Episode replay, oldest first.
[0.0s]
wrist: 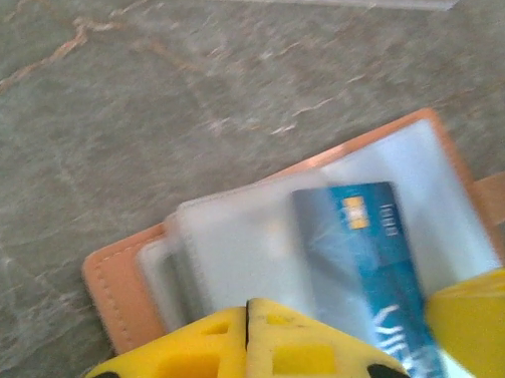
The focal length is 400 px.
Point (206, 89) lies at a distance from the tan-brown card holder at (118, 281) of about 7.0 cm.
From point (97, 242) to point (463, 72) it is 20.0 cm.
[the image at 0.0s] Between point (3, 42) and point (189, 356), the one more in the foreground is point (189, 356).
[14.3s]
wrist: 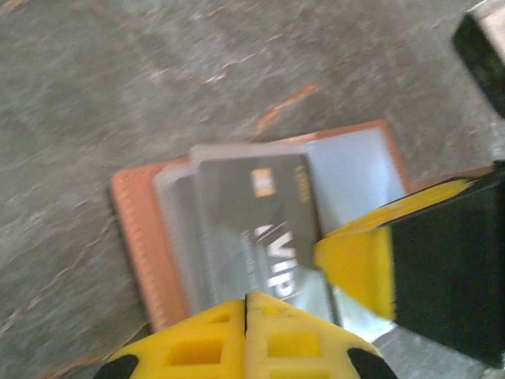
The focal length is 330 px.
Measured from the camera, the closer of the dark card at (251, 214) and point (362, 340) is point (362, 340).
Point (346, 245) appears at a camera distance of 12.7 cm.
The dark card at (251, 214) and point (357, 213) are 6.4 cm apart.
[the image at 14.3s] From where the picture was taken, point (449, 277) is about 10.4 cm away.
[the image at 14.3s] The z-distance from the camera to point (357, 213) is 16.9 cm.
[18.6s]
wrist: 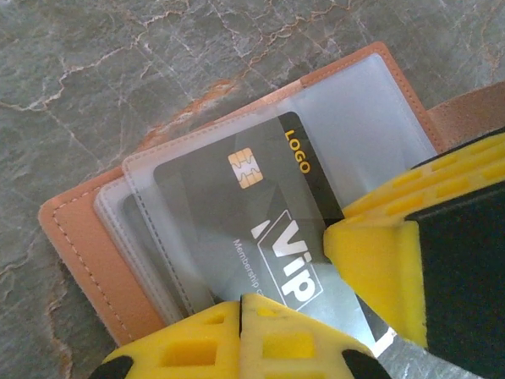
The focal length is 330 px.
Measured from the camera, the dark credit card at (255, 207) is 10.1 cm away.
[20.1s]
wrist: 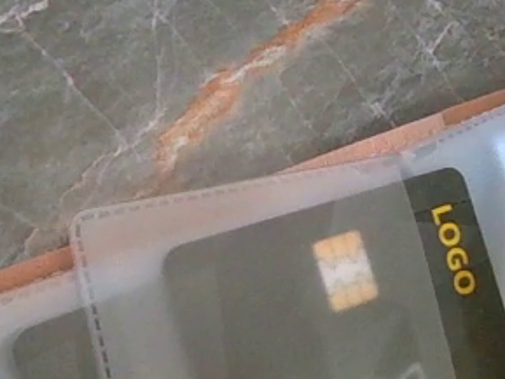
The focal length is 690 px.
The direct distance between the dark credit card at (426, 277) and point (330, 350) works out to 2.1 cm.
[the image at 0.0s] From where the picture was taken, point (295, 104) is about 15.4 cm away.
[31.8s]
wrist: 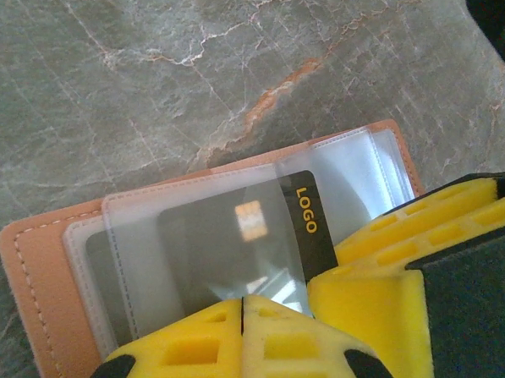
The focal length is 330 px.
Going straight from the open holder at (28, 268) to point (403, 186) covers 14.4 cm.
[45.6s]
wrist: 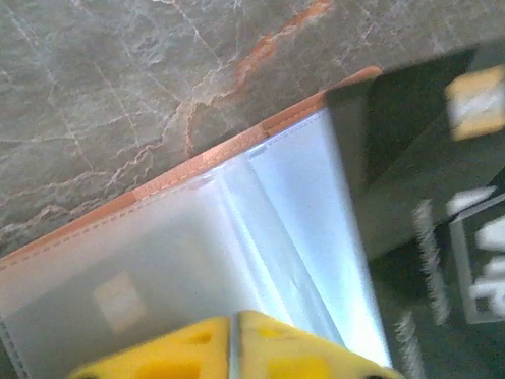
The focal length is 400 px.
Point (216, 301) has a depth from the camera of 10.6 cm.
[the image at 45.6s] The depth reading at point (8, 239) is 8.4 cm.
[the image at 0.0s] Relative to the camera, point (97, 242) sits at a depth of 11.1 cm.
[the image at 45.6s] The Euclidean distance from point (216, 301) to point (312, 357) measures 4.1 cm.
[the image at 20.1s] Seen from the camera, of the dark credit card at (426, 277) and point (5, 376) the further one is the dark credit card at (426, 277).
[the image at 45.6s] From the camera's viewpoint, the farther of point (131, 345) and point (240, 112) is point (240, 112).
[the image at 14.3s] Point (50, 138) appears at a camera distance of 11.1 cm.
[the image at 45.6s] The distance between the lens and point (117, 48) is 10.3 cm.
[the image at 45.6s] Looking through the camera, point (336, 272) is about 12.8 cm away.
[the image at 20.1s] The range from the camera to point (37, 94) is 10.4 cm.
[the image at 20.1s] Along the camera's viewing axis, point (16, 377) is 8.8 cm out.
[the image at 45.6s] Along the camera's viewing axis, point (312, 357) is 7.1 cm out.
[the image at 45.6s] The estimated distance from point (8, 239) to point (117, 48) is 5.5 cm.
